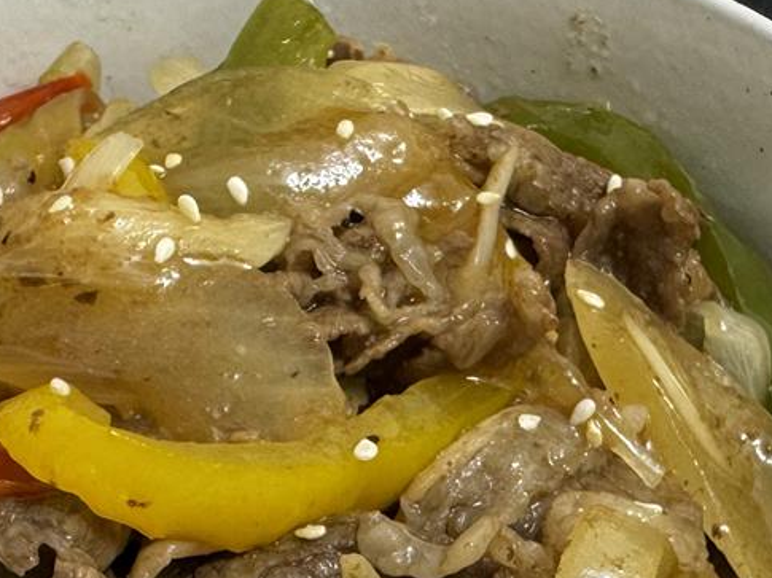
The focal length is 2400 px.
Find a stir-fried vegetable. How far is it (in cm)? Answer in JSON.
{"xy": [239, 468], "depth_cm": 22.9}
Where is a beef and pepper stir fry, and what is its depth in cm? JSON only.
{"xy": [277, 495], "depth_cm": 23.0}
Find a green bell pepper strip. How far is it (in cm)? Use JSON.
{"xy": [720, 258], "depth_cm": 26.3}
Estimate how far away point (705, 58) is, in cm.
26.7
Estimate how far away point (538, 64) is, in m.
0.283
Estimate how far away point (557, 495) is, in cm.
23.3
